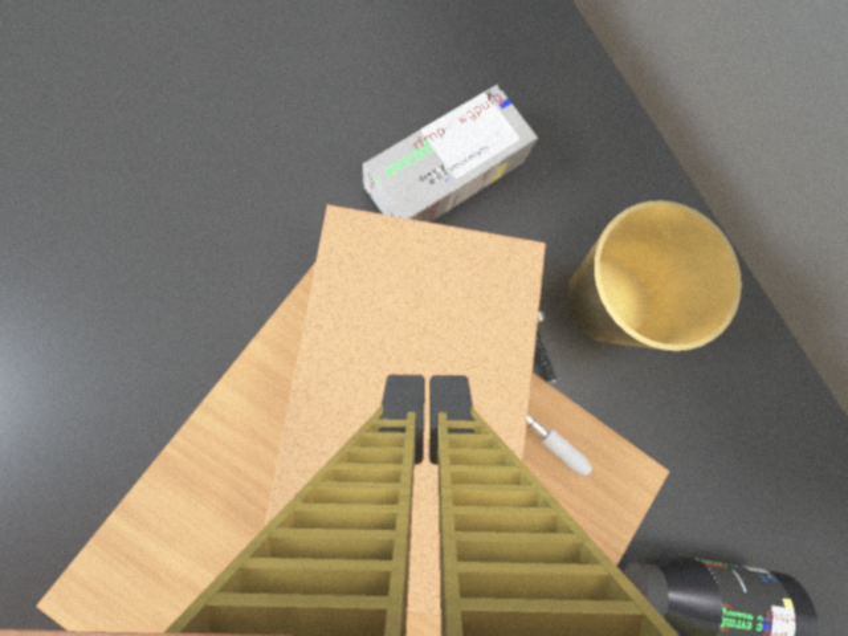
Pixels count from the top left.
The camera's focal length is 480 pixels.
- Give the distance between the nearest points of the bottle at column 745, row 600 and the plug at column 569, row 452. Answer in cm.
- about 5.8 cm
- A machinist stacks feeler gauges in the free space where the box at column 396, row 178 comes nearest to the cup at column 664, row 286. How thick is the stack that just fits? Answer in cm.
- about 8.3 cm
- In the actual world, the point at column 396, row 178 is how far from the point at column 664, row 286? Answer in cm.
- about 20.3 cm
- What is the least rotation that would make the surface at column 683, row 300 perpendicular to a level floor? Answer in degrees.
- about 11 deg
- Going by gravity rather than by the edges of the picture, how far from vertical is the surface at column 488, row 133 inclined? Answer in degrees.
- about 90 deg
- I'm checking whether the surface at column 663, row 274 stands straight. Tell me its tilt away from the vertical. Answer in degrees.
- about 11 deg
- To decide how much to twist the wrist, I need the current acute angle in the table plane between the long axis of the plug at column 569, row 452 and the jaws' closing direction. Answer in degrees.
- about 40 deg
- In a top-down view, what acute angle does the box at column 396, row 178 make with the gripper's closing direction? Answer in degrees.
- about 36 deg
